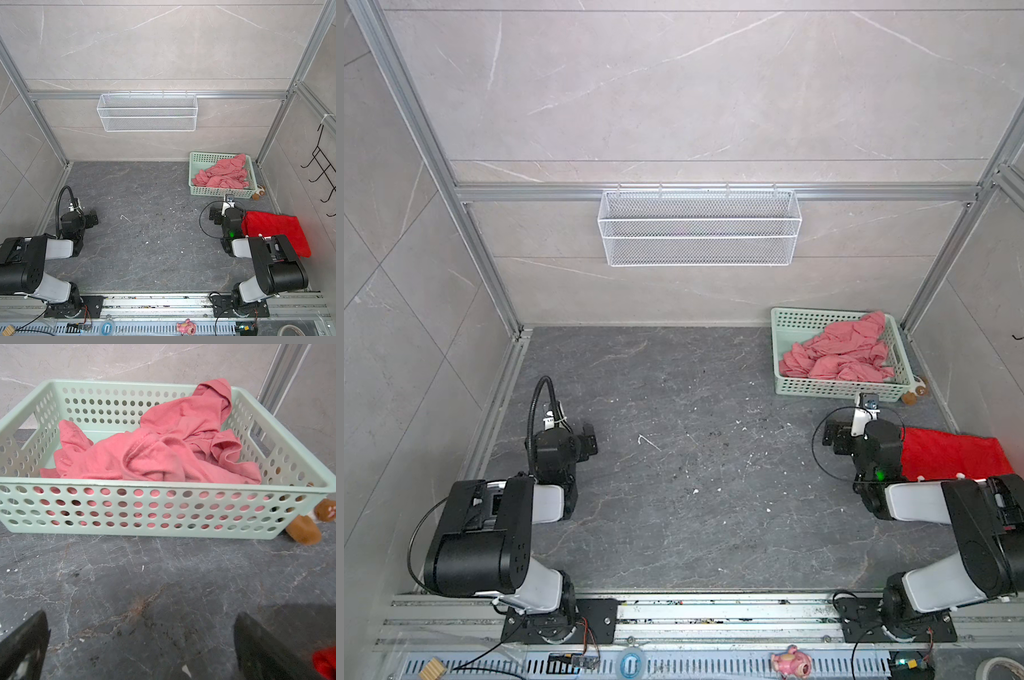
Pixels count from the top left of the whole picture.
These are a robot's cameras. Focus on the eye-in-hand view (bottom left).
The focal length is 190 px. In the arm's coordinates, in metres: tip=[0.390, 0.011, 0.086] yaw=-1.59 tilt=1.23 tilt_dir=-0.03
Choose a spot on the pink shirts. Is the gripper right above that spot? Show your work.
Pink shirts: pixel (155, 454)
Spot straight below the gripper: (138, 651)
Offset right in the image ≈ 0.009 m
Offset up in the image ≈ 0.098 m
Image right, in the arm's axes = (cos(yaw), sin(yaw)) = (cos(-1.59), sin(-1.59)) = (-0.019, -1.000)
Image up, in the arm's axes = (-sin(yaw), cos(yaw)) = (1.000, -0.019)
Move = offset right × image right + offset up × image up = 0.009 × (-0.019, -1.000) + 0.098 × (1.000, -0.019) = (0.098, -0.011) m
Target = tip + move = (0.390, 0.011) + (0.098, -0.011) = (0.488, 0.000) m
Length of the move = √(0.098² + (-0.011)²) = 0.099 m
Lined up (within 0.02 m)? 0.099 ≥ 0.02, so no
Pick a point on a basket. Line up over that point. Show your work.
Basket: pixel (132, 510)
Spot straight below the gripper: (138, 651)
Offset right in the image ≈ -0.008 m
Offset up in the image ≈ 0.099 m
Image right, in the arm's axes = (cos(yaw), sin(yaw)) = (cos(-1.59), sin(-1.59)) = (-0.019, -1.000)
Image up, in the arm's axes = (-sin(yaw), cos(yaw)) = (1.000, -0.019)
Move = offset right × image right + offset up × image up = -0.008 × (-0.019, -1.000) + 0.099 × (1.000, -0.019) = (0.099, 0.006) m
Target = tip + move = (0.390, 0.011) + (0.099, 0.006) = (0.489, 0.017) m
Length of the move = √(0.099² + 0.006²) = 0.099 m
Lined up before the move (within 0.02 m)? 0.099 ≥ 0.02, so no
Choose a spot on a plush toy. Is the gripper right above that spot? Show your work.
Plush toy: pixel (306, 529)
Spot straight below the gripper: (138, 651)
Offset right in the image ≈ 0.180 m
Offset up in the image ≈ 0.096 m
Image right, in the arm's axes = (cos(yaw), sin(yaw)) = (cos(-1.59), sin(-1.59)) = (-0.019, -1.000)
Image up, in the arm's axes = (-sin(yaw), cos(yaw)) = (1.000, -0.019)
Move = offset right × image right + offset up × image up = 0.180 × (-0.019, -1.000) + 0.096 × (1.000, -0.019) = (0.093, -0.182) m
Target = tip + move = (0.390, 0.011) + (0.093, -0.182) = (0.483, -0.171) m
Length of the move = √(0.093² + (-0.182)²) = 0.204 m
Lined up (within 0.02 m)? 0.204 ≥ 0.02, so no
